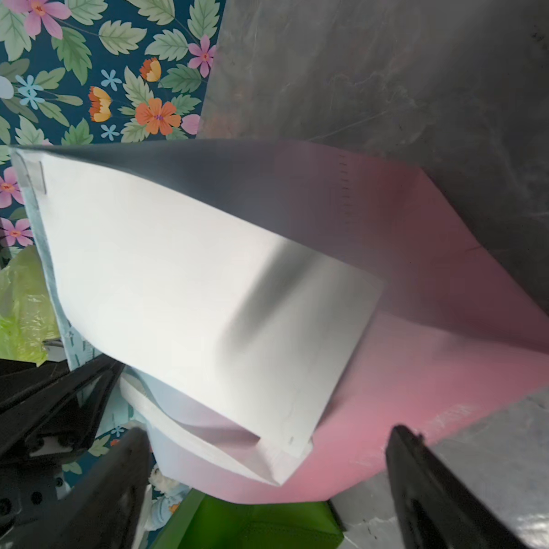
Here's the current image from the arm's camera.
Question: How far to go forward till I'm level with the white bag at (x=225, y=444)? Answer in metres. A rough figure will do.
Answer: roughly 0.05 metres

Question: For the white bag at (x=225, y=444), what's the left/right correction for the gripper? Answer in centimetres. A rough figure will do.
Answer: 2 centimetres to the left

